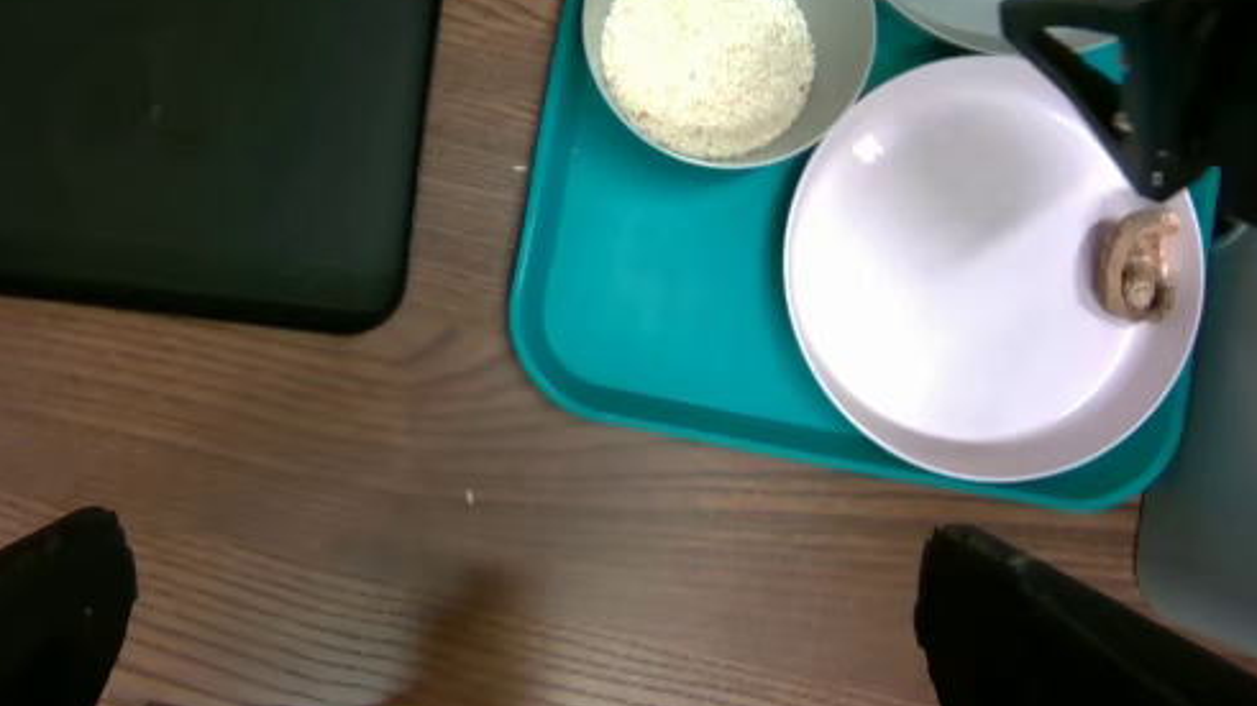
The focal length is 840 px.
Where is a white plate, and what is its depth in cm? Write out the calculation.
Position in the image: (976, 364)
Edges: (821, 146), (1149, 413)
Size in the image = √((1149 − 821)² + (413 − 146)²) = 423 px
Real size ≈ 18.4 cm
Distance = focal length × real size / size in the image = 840 × 18.4 / 423 = 36.5 cm
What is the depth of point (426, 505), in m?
0.377
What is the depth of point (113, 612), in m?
0.092
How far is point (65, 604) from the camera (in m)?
0.082
